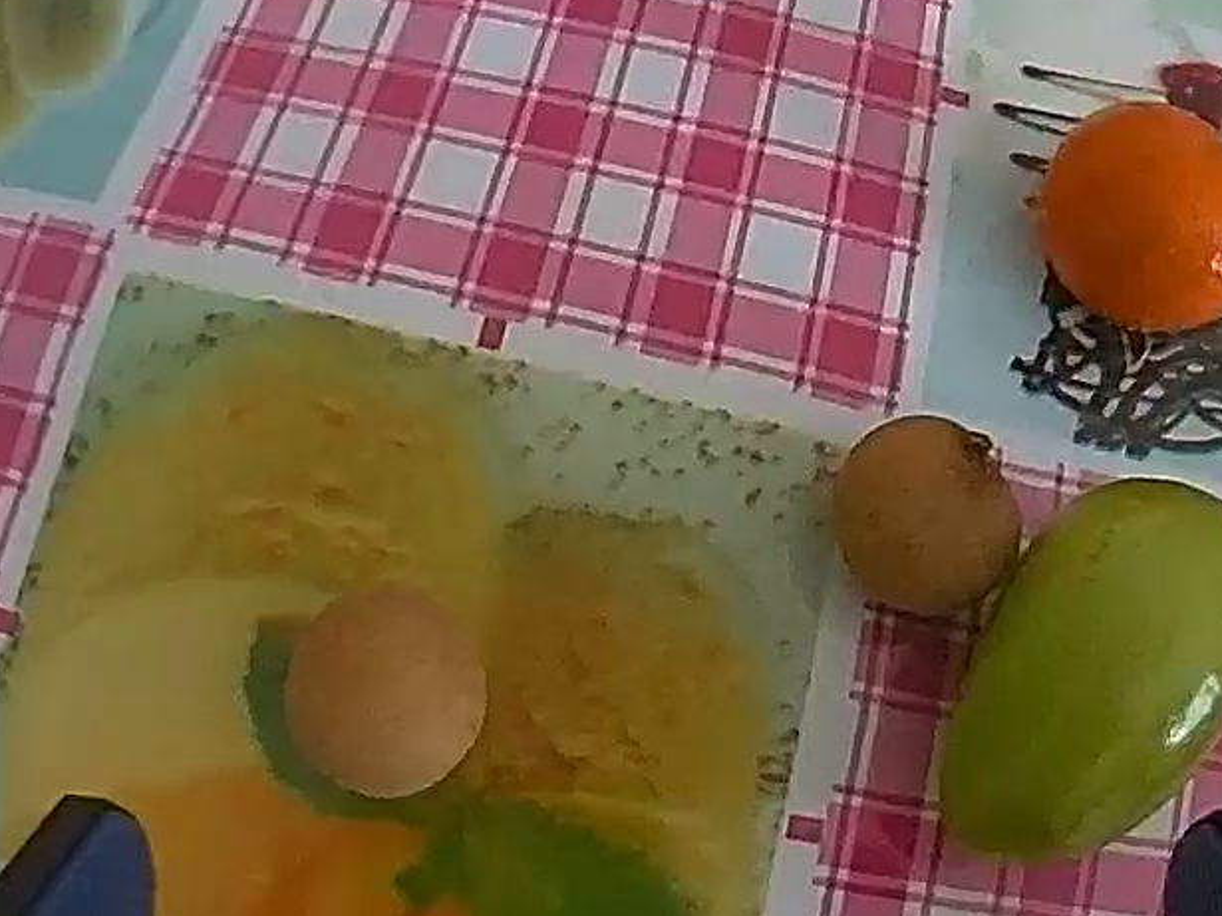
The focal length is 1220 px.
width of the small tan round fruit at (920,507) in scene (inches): 0.9
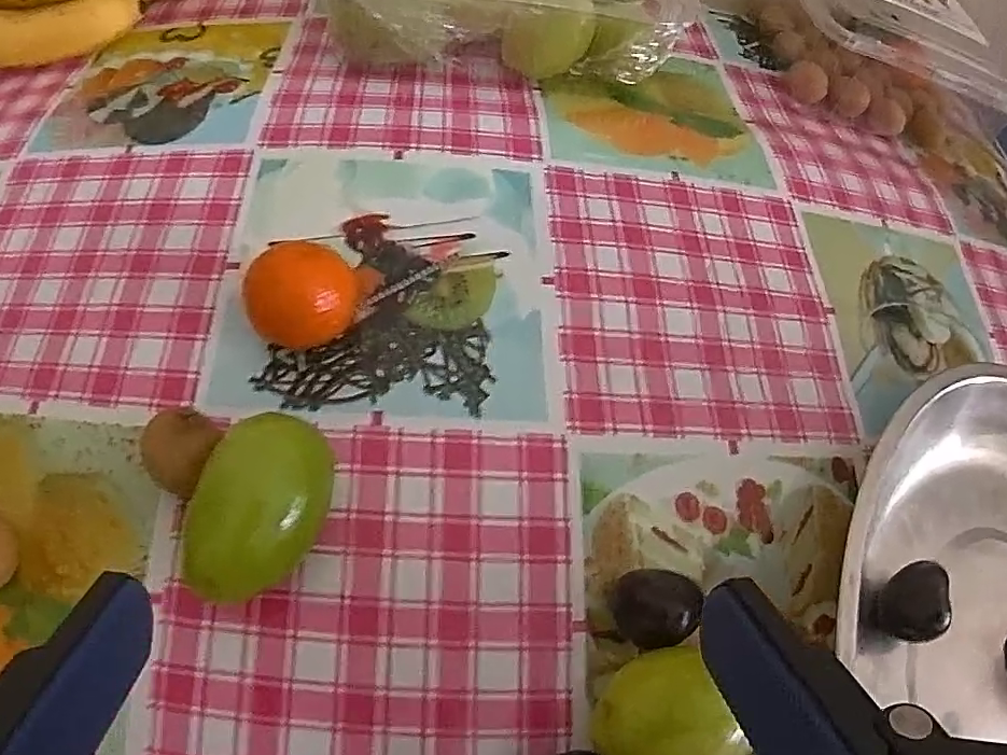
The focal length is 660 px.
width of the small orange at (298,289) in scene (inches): 1.5
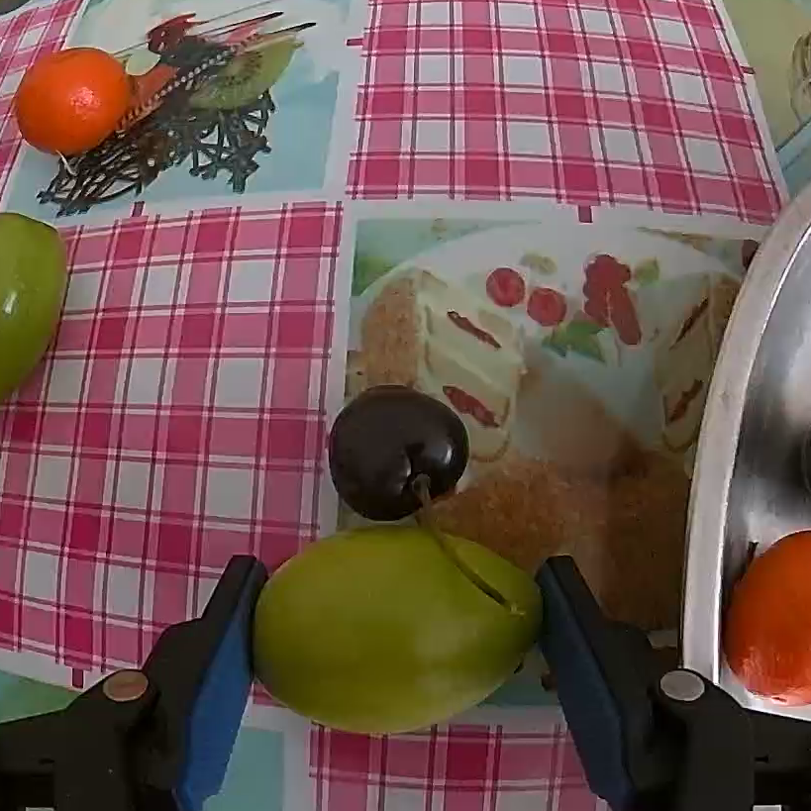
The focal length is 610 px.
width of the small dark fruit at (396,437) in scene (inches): 1.1
